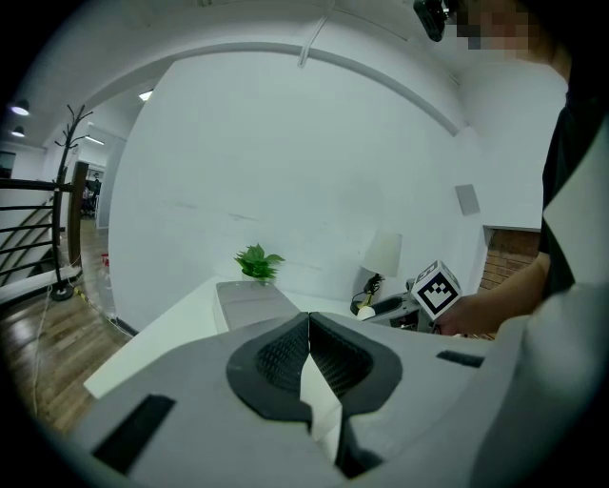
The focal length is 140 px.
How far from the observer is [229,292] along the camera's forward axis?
37.1 centimetres

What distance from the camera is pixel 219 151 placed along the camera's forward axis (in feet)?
1.796

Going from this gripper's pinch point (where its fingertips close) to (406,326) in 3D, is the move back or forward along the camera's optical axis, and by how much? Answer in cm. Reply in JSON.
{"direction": "forward", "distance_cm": 12.1}

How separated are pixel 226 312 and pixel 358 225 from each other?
624 mm

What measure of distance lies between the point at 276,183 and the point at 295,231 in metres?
0.228

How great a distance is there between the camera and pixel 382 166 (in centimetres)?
64.5

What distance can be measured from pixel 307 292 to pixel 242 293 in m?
0.359

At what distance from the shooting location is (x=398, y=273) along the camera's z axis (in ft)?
2.388

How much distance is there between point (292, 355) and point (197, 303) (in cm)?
48.1

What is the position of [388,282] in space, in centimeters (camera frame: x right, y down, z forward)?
(46.4, 22.2, 72.7)

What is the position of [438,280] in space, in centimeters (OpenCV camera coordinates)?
(21.2, 6.0, 17.9)

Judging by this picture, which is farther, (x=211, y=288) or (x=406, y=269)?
(x=406, y=269)

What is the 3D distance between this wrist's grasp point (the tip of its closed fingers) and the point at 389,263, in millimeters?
538

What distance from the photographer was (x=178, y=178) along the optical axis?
21.11 inches

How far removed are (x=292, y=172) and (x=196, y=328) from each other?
0.664 m

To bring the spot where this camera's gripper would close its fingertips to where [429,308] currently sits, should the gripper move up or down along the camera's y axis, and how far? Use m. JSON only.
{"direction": "down", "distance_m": 0.054}

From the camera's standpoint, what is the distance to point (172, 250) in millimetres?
571

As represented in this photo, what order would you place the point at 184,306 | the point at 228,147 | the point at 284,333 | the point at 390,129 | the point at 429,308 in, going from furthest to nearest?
1. the point at 390,129
2. the point at 228,147
3. the point at 184,306
4. the point at 429,308
5. the point at 284,333

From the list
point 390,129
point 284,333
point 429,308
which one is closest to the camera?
point 284,333

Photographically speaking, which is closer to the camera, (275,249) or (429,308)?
(429,308)

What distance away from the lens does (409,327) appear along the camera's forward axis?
22.7cm

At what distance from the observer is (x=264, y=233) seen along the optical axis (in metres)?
0.618

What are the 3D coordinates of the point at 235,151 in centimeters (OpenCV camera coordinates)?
(-32.4, -42.4, 55.8)

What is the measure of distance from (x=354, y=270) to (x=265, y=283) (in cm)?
43.7

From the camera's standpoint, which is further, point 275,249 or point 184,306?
point 275,249

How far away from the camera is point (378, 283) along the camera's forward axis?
0.587 m

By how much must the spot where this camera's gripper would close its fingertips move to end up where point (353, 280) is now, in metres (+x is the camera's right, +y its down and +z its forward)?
(0.234, 0.138, 0.587)
